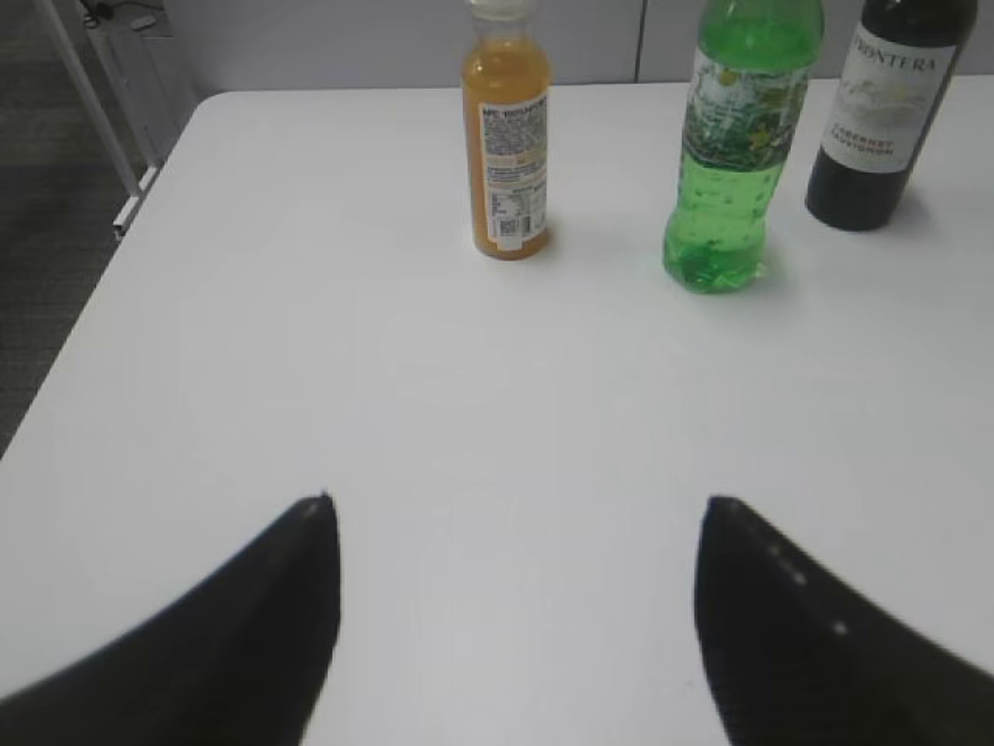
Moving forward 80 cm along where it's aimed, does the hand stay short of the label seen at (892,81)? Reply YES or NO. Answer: NO
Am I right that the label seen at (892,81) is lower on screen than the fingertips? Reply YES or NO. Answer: NO
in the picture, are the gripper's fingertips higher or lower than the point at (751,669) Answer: higher
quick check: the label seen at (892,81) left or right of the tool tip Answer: right
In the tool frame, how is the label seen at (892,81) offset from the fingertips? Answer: 21.8 cm right; 6.2 cm up; 36.4 cm forward
